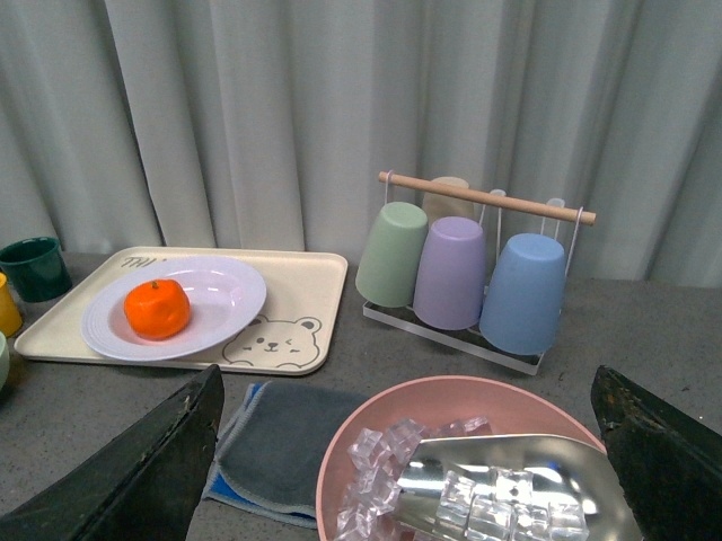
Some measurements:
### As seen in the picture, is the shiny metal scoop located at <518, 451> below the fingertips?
Yes.

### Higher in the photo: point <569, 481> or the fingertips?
The fingertips are higher in the photo.

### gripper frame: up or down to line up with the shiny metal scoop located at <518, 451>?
Shift down.

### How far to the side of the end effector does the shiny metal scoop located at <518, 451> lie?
About 3.8 inches to the right.

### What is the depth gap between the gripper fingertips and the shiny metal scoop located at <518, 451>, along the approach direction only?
Roughly 5.0 inches.

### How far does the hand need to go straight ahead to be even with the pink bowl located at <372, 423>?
6.4 inches along the approach axis.

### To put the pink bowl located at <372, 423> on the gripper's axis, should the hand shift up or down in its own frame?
Shift down.

